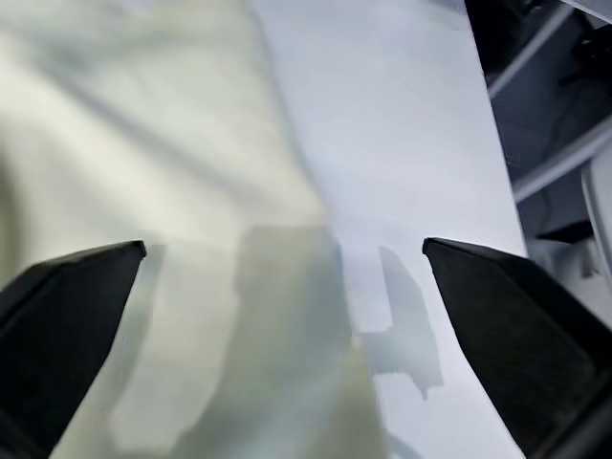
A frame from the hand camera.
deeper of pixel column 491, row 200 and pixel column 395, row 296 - pixel column 491, row 200
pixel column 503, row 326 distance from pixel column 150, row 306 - 108 millimetres
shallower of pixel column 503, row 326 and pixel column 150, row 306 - pixel column 503, row 326
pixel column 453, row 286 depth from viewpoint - 85 millimetres
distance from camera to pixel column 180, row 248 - 115 millimetres
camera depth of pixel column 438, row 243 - 96 millimetres
